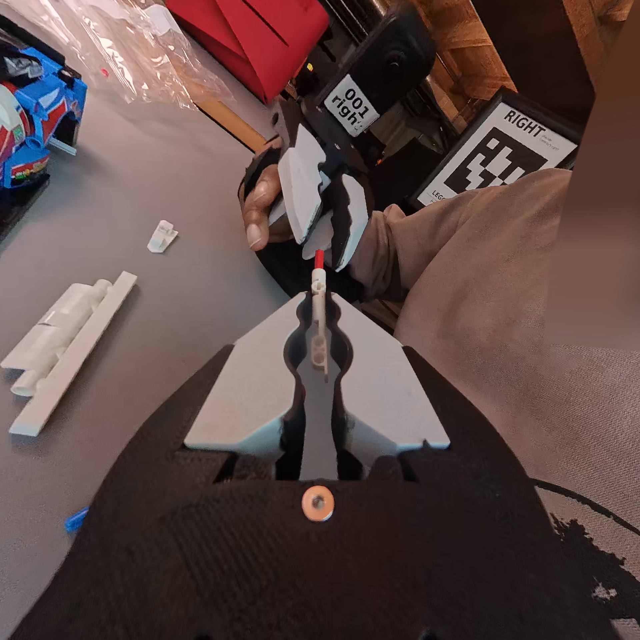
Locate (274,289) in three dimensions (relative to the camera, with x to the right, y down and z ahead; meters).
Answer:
(-0.048, -0.032, 0.282)

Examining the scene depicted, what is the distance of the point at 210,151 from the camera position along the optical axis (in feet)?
1.320

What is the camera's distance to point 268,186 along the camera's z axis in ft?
0.598

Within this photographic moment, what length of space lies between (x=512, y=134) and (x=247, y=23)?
2.265 ft

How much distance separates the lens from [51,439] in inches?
4.28

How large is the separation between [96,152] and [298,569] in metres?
0.329

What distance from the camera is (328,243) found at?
0.636 feet

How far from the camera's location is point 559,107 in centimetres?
357.0

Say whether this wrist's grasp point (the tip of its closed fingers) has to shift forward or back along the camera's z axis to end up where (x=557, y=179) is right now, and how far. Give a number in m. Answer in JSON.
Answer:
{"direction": "forward", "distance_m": 0.122}

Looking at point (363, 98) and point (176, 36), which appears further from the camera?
point (176, 36)

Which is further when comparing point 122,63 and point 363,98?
point 122,63

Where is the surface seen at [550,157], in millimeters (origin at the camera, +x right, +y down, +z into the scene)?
(502, -355, 586)

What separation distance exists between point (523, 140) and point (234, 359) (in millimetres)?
830

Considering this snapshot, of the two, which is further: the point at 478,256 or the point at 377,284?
the point at 377,284

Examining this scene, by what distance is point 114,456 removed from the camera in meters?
0.118

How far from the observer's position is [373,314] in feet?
1.387

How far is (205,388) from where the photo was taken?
7.9 centimetres

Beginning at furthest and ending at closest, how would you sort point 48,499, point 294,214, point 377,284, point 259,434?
point 377,284, point 294,214, point 48,499, point 259,434

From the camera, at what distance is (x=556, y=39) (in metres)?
3.011

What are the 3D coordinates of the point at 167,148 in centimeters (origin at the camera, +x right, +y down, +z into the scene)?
(-18.2, -20.5, 32.1)

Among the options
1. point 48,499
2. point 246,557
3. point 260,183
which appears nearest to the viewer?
point 246,557

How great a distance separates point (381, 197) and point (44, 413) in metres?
1.284

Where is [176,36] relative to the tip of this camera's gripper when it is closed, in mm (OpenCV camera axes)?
(-219, -418, 257)

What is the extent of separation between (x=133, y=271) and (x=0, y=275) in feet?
0.199

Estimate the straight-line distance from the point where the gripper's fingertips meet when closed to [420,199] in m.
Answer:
0.728

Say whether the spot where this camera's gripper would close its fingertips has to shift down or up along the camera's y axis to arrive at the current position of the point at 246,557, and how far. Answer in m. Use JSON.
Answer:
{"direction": "down", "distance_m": 0.053}

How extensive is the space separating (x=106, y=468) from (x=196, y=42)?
102.1 centimetres
